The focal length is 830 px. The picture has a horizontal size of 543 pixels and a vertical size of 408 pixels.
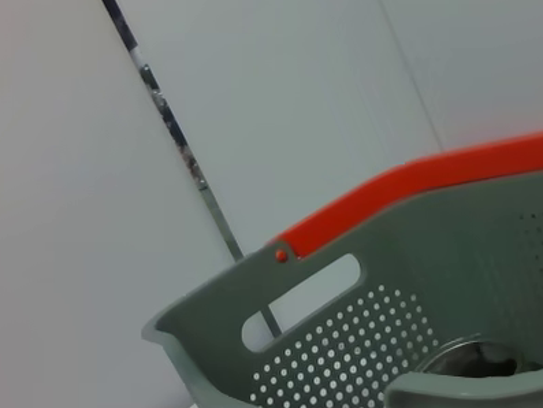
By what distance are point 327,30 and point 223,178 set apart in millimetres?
306

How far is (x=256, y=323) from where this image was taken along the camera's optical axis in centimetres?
102.4

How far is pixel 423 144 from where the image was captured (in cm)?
65.5

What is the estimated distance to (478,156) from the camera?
57.4 cm

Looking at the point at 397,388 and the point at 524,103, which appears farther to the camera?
the point at 524,103

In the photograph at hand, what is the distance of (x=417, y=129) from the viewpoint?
25.60 inches

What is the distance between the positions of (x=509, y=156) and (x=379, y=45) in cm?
15.1

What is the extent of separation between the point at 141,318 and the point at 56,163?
0.640 feet

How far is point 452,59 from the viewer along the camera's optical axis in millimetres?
587

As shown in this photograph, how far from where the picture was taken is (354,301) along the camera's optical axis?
0.628 metres

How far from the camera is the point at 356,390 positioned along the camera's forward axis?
62.0cm

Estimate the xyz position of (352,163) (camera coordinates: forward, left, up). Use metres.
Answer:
(0.743, -0.073, 0.036)

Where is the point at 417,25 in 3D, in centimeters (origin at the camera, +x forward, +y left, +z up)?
(60.0, -10.6, 12.9)

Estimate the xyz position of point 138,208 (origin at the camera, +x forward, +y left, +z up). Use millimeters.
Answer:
(950, 150, -6)

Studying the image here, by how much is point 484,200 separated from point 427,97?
94 mm

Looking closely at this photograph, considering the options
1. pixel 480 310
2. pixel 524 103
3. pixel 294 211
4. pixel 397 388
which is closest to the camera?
pixel 397 388

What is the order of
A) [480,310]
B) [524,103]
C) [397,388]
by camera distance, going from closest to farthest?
[397,388] → [524,103] → [480,310]

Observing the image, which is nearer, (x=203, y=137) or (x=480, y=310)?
(x=480, y=310)

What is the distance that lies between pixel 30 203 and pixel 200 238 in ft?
0.633

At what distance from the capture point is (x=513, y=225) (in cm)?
57.4

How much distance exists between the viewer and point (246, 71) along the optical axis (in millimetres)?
814

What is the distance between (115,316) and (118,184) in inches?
5.84

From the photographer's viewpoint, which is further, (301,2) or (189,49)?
(189,49)
